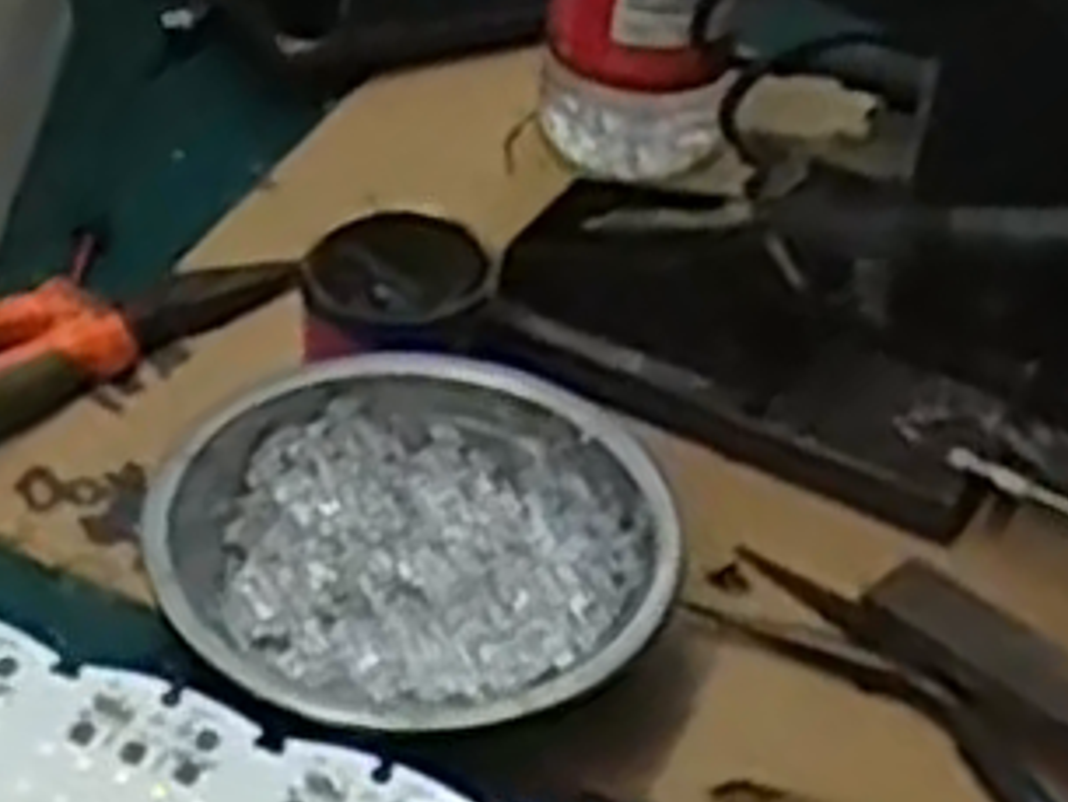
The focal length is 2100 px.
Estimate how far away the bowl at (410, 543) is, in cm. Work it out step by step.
Endpoints: (139, 547), (685, 547)
Real span ≈ 13.6 cm
Span in the image = 685 - 139 = 546 px
Distance = focal length * real span / span in the image = 2100 * 13.6 / 546 = 52.3 cm
